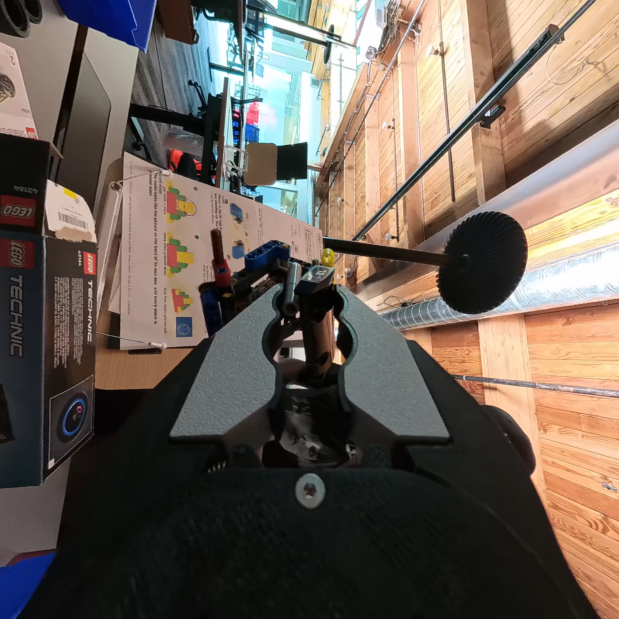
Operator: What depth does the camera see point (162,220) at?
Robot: It's 397 millimetres away.
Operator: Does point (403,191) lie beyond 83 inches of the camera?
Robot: Yes
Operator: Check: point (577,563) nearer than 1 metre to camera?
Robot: No
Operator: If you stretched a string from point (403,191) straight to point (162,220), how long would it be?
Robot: It's about 3893 millimetres.
